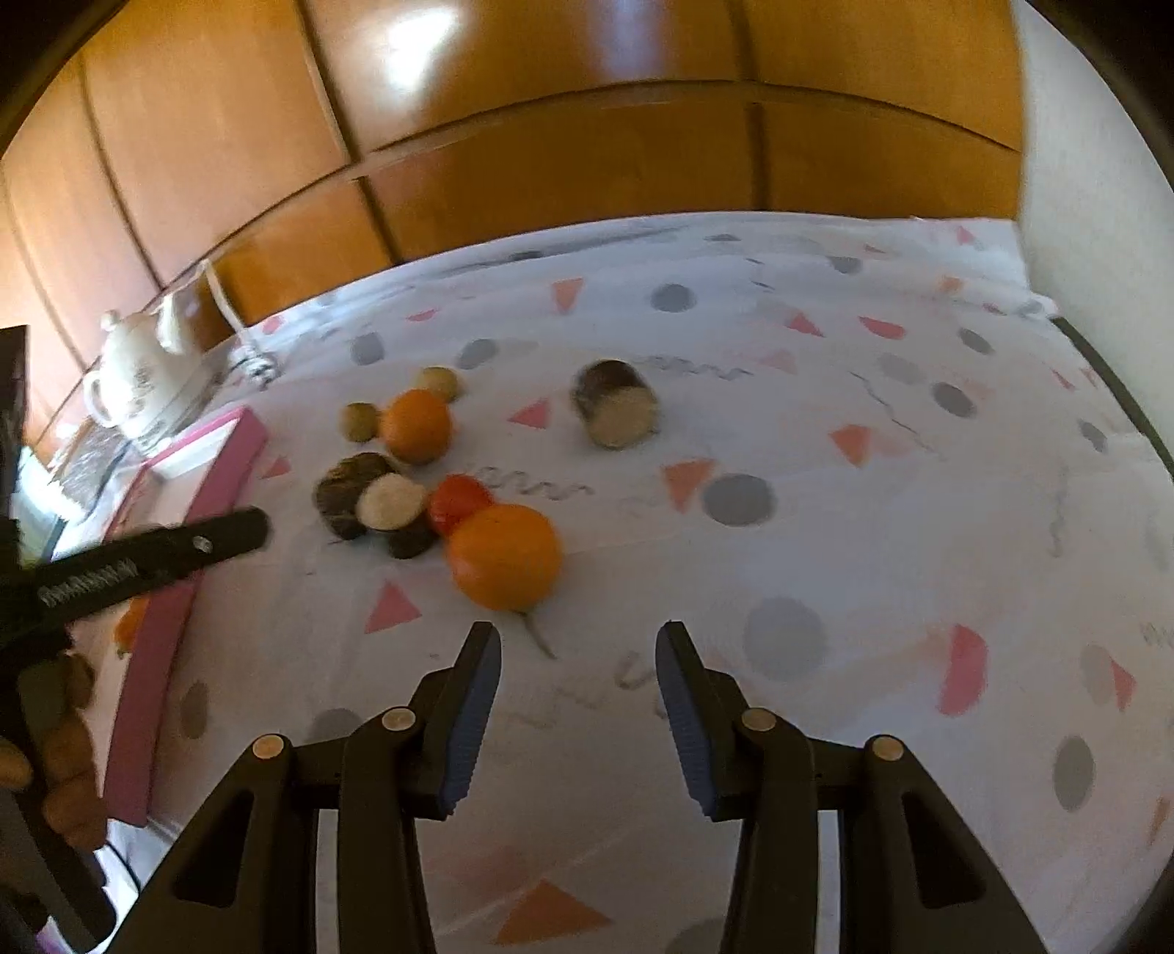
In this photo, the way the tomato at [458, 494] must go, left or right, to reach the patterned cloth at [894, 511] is right.
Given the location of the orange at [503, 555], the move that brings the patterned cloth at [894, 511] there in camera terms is 15.7 centimeters left, 1.4 centimeters down and 0.9 centimeters back.
